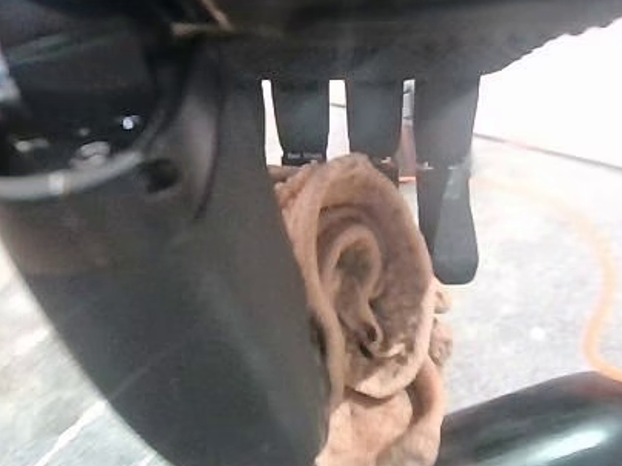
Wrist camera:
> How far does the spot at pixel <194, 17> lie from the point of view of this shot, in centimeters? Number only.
5.5
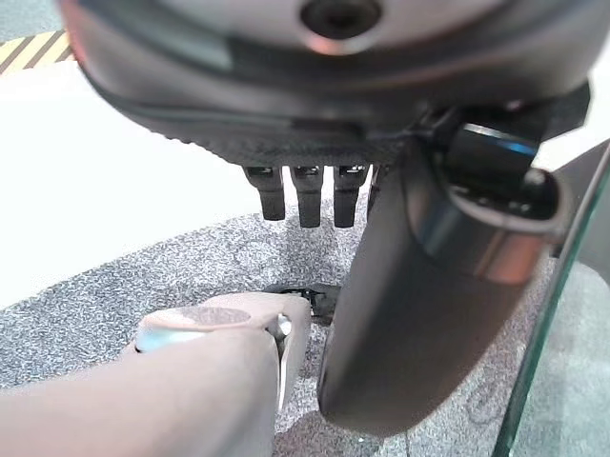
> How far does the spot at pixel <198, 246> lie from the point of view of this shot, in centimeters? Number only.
48.1
